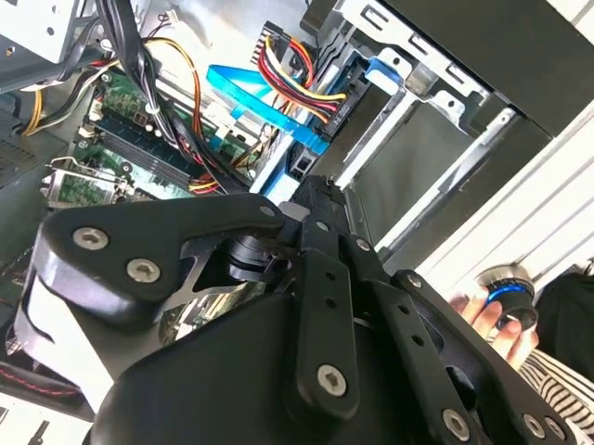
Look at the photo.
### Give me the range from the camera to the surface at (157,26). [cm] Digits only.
30.2

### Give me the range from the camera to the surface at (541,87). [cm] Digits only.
16.3

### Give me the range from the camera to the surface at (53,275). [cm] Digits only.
6.5

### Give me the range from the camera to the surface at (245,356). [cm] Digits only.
6.7

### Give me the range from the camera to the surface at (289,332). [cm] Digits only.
7.5

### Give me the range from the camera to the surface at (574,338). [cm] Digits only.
66.1

